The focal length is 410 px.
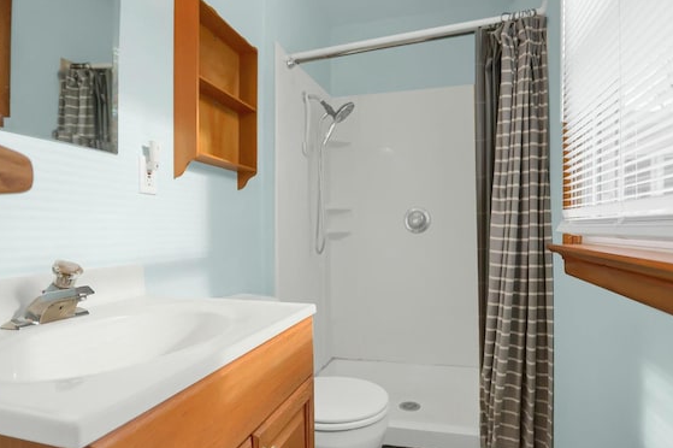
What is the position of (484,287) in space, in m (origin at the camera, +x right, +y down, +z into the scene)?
(0.65, 0.28, 1.76)

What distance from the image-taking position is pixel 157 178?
1.29 meters

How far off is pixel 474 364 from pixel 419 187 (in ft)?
4.01

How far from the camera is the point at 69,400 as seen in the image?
1.50 ft

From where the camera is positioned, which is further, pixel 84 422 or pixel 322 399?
pixel 322 399

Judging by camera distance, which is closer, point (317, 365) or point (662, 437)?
point (662, 437)

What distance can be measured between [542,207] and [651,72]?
92 cm

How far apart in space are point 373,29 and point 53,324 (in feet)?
9.11

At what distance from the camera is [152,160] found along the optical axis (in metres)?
1.24

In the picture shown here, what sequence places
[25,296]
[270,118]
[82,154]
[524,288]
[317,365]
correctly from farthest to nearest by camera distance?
[317,365], [270,118], [524,288], [82,154], [25,296]

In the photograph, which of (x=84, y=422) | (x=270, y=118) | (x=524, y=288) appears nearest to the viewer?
(x=84, y=422)

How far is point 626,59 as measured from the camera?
84 cm

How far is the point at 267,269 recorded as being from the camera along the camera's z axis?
1919 mm

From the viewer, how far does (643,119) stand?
2.51ft

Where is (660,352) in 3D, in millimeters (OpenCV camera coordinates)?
(585, 232, 713)

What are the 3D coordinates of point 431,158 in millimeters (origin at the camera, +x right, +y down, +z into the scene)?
(641, -439, 2734)

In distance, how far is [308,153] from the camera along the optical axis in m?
2.45

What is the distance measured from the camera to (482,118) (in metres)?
1.77

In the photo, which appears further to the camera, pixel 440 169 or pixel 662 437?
pixel 440 169

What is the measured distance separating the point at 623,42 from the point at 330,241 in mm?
2208

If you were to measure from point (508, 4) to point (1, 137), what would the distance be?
9.15 ft

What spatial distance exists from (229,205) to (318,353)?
1.29 metres

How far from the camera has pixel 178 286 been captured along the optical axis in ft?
4.47
